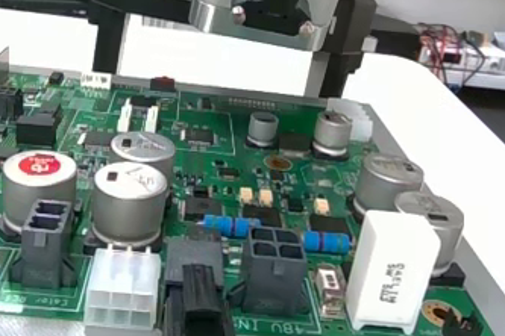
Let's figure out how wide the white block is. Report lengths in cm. 1.6
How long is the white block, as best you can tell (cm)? 2.6
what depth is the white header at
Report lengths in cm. 12.3
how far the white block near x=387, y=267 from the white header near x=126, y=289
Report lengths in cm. 5.6
